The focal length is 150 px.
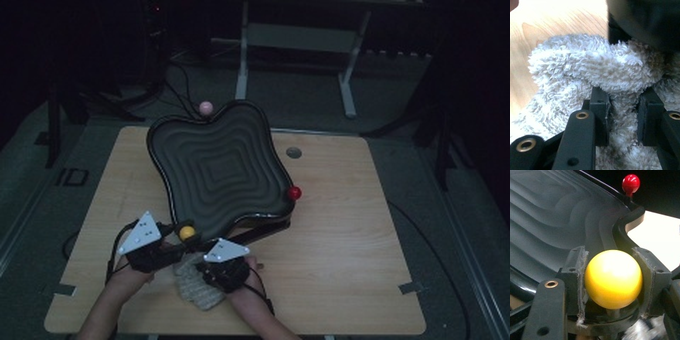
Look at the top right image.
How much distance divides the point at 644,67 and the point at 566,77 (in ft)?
0.167

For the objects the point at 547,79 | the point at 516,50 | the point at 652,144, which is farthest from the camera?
the point at 516,50

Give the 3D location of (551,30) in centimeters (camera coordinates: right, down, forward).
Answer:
(-6.1, -7.6, 22.0)

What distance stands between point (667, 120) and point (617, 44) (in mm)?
52

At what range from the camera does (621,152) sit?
0.296 ft

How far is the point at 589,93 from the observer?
0.339ft

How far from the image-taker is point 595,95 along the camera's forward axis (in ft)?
0.281

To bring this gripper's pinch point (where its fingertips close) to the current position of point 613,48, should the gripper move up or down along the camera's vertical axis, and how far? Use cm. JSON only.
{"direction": "up", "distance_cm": 2.9}

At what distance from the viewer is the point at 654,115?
0.076 metres

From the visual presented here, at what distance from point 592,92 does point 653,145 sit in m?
0.044

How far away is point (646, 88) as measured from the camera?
0.092 m

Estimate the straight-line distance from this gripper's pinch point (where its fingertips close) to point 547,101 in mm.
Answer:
50

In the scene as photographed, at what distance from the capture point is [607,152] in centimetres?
9.0

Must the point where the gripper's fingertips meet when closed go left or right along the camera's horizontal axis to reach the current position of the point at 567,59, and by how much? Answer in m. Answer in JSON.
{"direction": "left", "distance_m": 0.033}

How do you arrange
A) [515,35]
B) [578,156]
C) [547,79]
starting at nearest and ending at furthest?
[578,156], [547,79], [515,35]

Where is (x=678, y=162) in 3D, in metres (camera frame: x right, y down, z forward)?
(0.029, 0.027, 0.052)

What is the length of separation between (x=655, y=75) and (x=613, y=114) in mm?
35

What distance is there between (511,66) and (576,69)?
0.119 metres

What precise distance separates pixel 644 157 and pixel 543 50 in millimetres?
93

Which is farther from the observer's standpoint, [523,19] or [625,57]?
[523,19]

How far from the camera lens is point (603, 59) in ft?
0.297

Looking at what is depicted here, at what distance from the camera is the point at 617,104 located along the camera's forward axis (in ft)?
0.303

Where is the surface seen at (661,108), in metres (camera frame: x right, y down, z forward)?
(0.033, 0.011, 0.074)

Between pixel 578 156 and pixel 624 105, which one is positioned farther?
pixel 624 105

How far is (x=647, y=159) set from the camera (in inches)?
3.49

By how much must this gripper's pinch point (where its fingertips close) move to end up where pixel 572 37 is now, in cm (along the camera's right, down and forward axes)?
(-3.2, -4.2, 0.3)

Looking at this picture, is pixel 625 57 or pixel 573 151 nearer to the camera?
pixel 573 151
